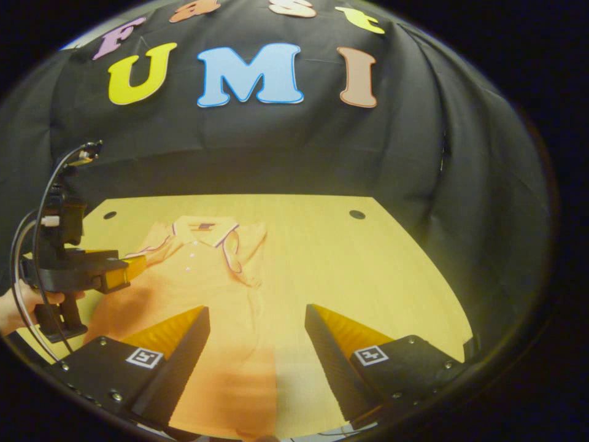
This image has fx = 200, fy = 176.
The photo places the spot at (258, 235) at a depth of 42.9 centimeters.
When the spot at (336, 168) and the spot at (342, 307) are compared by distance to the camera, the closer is the spot at (342, 307).
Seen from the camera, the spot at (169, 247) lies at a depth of 35.6 centimeters.
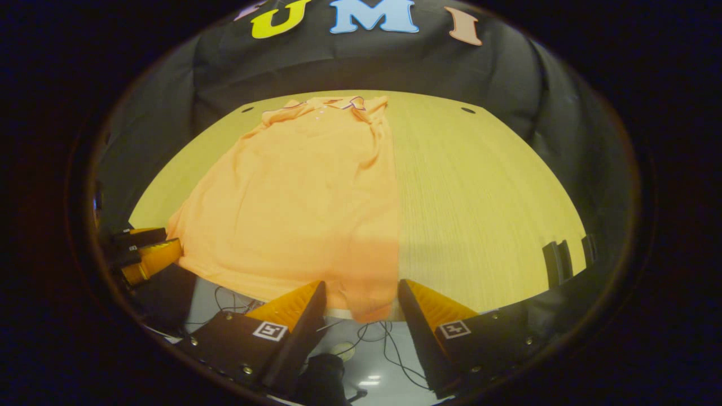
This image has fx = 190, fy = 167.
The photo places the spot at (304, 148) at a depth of 27.2 centimeters.
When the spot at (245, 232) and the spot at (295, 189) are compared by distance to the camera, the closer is the spot at (245, 232).
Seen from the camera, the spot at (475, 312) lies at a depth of 7.2 centimeters.
